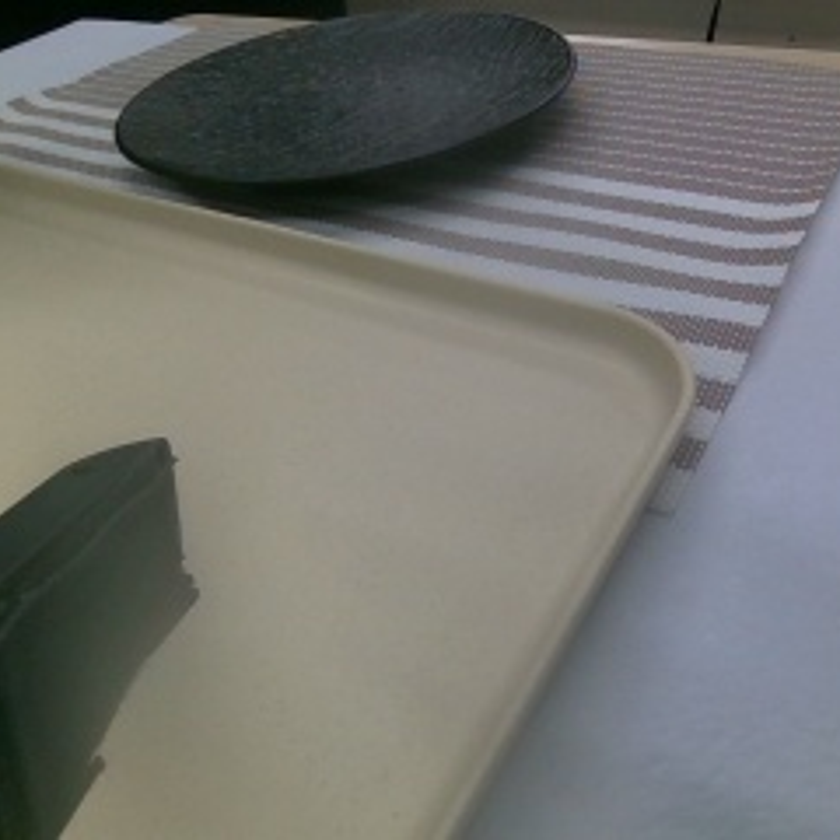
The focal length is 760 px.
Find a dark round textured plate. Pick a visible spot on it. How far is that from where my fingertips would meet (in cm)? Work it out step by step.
Where the fingertips would meet: at (516, 478), depth ~ 11.2 cm
Dark round textured plate: at (351, 85), depth ~ 36.9 cm
Ahead = object depth - fingertip depth = 36.9 - 11.2 = 25.7 cm
Right of the fingertips ~ -5.9 cm
Down from the fingertips ~ -17.2 cm
Distance = sqrt(ahead**2 + right**2 + down**2) = sqrt(25.7**2 + (-5.9)**2 + (-17.2)**2) = 31.5 cm
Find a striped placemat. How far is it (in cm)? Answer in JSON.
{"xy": [736, 194], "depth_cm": 26.7}
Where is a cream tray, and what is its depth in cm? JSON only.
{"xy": [152, 351], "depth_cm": 23.2}
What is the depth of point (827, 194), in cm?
26.1
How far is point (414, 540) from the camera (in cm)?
16.9
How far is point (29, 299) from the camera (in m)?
0.263
